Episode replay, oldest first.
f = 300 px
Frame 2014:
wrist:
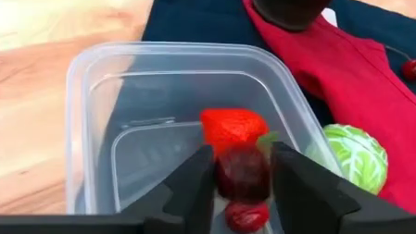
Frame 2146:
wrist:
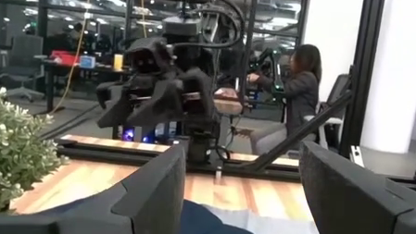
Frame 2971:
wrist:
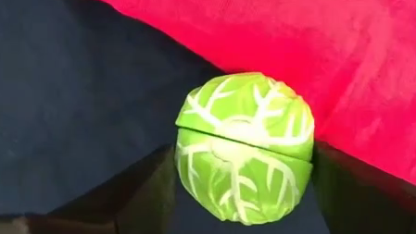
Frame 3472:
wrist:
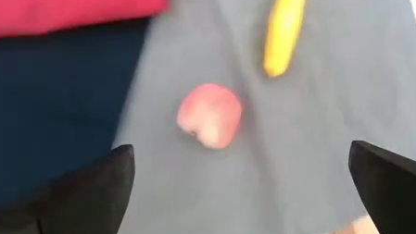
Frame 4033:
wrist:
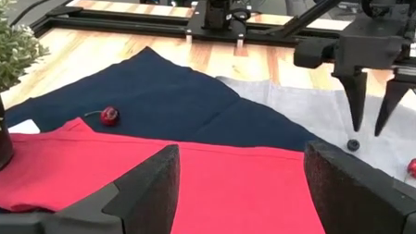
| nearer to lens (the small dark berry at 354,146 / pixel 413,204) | pixel 413,204 |
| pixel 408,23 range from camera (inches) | 12.0 |
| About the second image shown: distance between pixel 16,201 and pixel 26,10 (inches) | 174.1 |
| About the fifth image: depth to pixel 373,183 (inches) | 2.8 |
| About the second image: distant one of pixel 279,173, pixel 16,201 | pixel 279,173 |
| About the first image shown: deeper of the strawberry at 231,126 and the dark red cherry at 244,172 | strawberry |
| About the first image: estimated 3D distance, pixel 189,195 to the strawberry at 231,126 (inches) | 3.7 |
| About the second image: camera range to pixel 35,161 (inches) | 13.2 |
